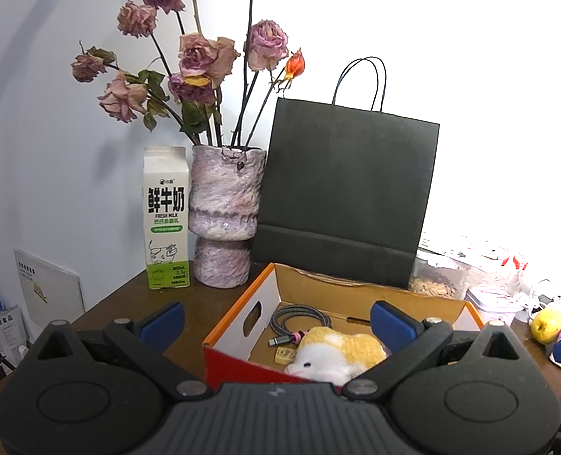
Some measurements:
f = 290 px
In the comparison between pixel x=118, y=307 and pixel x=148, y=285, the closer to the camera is pixel x=118, y=307.
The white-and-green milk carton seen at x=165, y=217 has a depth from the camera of 428 mm.
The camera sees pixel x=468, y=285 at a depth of 462 mm.
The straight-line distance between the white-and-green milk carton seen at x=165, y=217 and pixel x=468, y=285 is 553 mm.
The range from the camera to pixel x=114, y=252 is 656 mm.
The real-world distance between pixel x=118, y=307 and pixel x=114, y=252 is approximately 332 mm.
